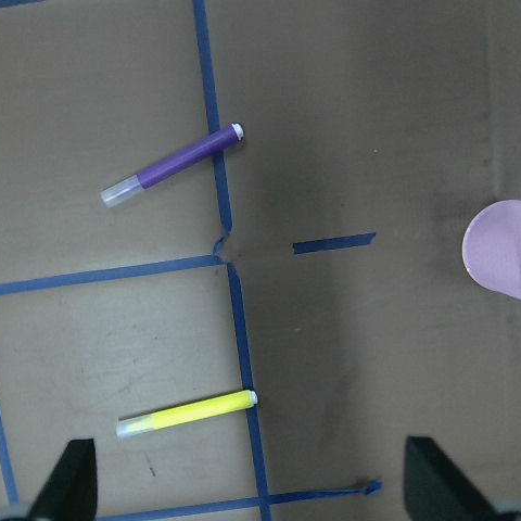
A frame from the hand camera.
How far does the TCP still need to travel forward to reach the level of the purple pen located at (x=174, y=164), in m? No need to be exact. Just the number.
0.28
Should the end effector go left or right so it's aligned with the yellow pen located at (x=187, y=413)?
left
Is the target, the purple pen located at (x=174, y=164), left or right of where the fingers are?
left
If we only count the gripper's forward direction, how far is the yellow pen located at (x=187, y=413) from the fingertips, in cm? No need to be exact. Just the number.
29
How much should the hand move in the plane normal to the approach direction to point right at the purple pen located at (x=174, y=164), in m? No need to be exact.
left: 0.05 and up: 0.11
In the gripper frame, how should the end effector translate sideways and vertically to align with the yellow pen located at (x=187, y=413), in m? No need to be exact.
left: 0.04 and down: 0.11
